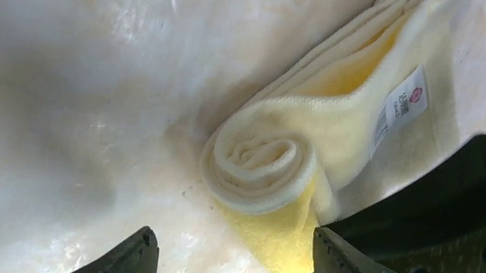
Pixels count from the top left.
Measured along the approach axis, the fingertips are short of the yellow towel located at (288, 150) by 2.7 cm.
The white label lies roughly 12.3 cm from the fingertips.
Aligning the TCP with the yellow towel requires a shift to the right.
